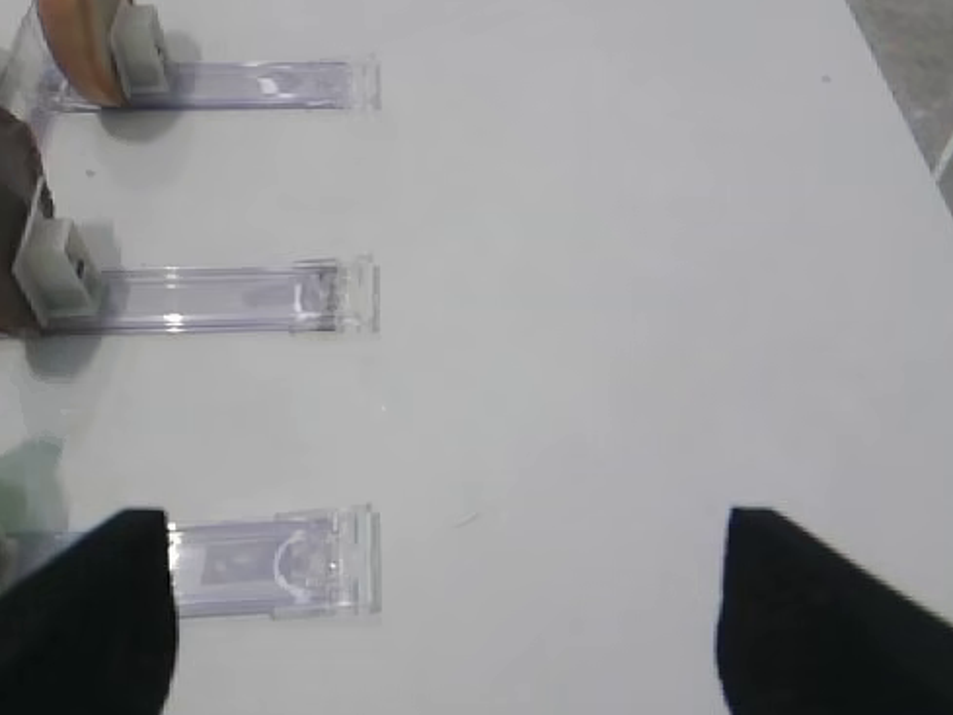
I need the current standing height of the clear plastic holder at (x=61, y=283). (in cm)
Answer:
4.3 centimetres.
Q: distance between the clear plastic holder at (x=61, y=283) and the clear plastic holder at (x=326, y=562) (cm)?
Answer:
16.0 centimetres.
